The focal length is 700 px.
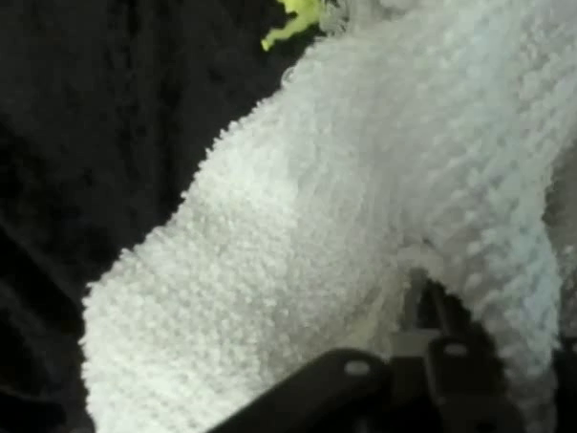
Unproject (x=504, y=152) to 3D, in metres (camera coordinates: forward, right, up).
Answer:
(0.130, 0.041, 0.012)

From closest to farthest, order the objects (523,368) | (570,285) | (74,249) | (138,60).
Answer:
(523,368) < (570,285) < (138,60) < (74,249)

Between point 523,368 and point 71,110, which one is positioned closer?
point 523,368

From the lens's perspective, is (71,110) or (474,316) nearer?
(474,316)

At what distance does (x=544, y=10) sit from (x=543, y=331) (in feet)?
0.212

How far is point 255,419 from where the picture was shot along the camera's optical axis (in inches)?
4.19

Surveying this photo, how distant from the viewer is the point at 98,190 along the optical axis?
21.7cm

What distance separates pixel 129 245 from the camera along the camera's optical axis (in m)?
0.222

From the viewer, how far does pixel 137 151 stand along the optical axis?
0.210 meters

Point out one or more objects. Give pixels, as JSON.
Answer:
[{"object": "white terry towel", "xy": [304, 250]}]

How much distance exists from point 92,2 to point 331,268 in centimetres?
10.3

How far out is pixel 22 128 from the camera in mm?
213

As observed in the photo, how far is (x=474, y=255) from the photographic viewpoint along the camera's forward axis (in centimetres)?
12.7

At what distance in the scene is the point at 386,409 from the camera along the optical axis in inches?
4.65

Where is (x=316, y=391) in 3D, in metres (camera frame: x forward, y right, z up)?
(0.112, 0.005, -0.028)

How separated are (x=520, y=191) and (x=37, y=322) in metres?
0.158

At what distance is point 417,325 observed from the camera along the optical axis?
14.5 centimetres

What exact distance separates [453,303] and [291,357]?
0.038 meters
